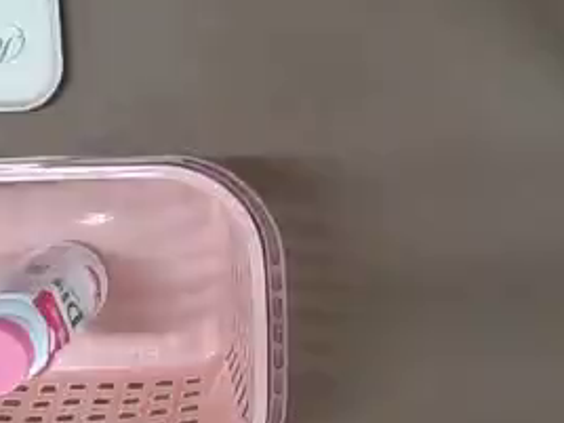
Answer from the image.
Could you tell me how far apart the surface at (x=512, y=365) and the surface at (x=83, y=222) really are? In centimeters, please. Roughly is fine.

Approx. 35cm.

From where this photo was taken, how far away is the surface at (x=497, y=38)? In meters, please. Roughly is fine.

Approx. 0.61m.

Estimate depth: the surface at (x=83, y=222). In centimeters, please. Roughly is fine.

Approx. 61cm.

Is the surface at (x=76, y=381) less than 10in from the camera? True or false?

False.

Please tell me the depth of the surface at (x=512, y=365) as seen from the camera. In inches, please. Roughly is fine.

Approx. 25in.

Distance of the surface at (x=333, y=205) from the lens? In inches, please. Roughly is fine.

Approx. 25in.

